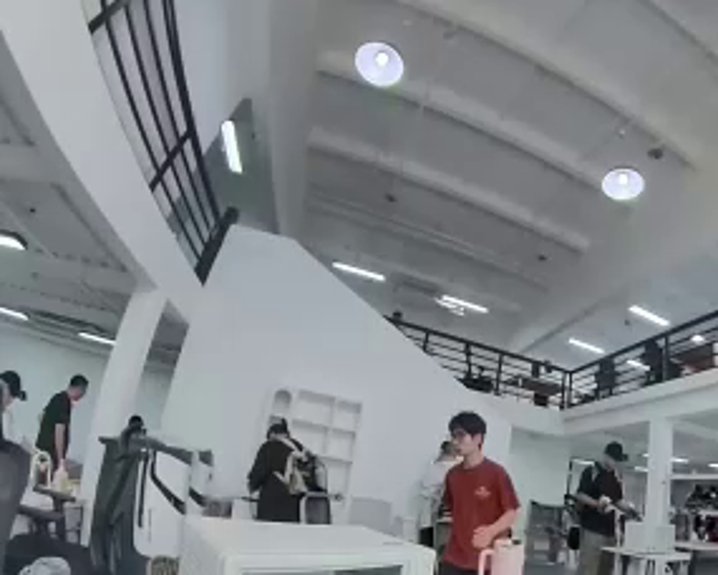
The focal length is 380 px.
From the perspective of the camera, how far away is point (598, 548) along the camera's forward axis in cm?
257.7

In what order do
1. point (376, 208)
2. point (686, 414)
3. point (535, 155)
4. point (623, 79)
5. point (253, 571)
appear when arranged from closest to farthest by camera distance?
point (253, 571), point (686, 414), point (623, 79), point (535, 155), point (376, 208)

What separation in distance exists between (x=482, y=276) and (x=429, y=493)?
493.6cm

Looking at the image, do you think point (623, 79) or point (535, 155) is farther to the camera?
point (535, 155)

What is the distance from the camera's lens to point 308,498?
2.803 metres

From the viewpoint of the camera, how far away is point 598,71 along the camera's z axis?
4.118m

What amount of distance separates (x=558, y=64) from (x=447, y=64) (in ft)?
4.687

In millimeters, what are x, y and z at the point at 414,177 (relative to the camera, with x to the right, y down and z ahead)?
(809, -1773, 6326)

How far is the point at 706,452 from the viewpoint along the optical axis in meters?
3.952

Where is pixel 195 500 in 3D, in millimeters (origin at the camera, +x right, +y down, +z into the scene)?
(-1605, 1757, 3252)

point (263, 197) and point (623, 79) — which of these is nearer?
point (623, 79)

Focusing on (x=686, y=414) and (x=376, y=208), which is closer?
(x=686, y=414)

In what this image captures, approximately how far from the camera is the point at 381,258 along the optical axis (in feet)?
26.749

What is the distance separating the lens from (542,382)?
5.976 metres

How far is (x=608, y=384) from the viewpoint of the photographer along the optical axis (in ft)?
16.930

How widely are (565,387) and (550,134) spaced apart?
4.229m

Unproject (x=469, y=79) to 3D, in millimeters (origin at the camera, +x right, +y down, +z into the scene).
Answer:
(1265, -2880, 5022)

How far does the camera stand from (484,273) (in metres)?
7.422

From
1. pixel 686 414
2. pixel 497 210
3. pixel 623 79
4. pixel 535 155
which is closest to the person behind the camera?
pixel 686 414

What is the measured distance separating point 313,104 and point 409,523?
5928 millimetres

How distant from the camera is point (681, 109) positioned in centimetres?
383.4

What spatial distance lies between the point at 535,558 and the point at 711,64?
8218mm

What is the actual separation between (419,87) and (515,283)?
13.430 feet
